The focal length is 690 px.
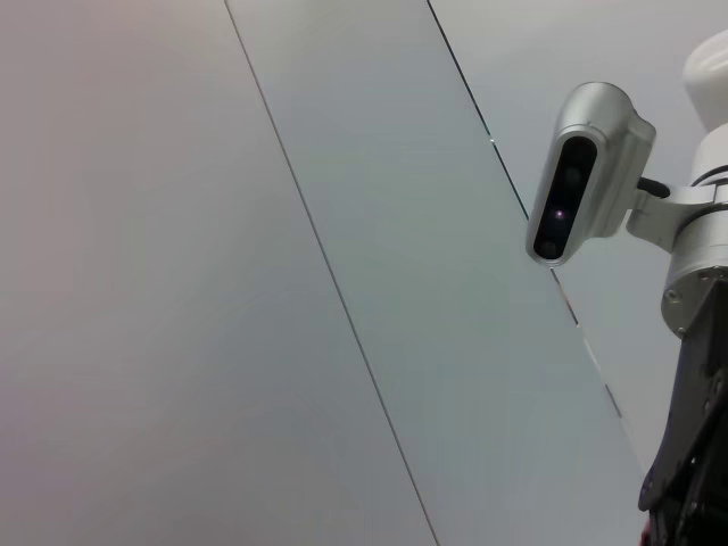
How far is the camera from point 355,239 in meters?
0.669

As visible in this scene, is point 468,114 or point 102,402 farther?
point 468,114

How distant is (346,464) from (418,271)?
9.22 inches

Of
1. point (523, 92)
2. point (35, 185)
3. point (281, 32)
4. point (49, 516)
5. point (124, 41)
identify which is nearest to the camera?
point (49, 516)

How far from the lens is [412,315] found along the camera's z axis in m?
0.684

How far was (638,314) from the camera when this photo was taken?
33.87 inches

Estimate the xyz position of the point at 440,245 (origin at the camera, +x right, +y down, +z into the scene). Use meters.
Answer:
(0.093, -0.034, 0.761)

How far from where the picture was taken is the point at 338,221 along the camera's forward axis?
2.173 ft

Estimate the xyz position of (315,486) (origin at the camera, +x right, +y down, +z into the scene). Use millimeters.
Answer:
(-31, 161, 531)

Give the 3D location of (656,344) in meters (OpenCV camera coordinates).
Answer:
(0.366, 0.083, 0.851)

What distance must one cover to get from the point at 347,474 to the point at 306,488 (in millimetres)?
43

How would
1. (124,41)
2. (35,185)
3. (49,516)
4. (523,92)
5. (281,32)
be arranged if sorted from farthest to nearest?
1. (523,92)
2. (281,32)
3. (124,41)
4. (35,185)
5. (49,516)

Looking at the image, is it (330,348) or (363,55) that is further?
(363,55)

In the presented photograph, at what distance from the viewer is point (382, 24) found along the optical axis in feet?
2.780

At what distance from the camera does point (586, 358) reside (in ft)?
2.906

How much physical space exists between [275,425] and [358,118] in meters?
0.362

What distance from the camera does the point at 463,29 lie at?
3.066 ft

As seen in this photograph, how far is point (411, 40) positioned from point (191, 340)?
0.543m

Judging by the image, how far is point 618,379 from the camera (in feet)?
2.907

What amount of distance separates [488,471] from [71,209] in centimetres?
44.5

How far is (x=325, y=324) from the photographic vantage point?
1.970 ft

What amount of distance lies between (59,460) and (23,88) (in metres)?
0.260

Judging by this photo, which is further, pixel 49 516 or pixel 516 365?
pixel 516 365
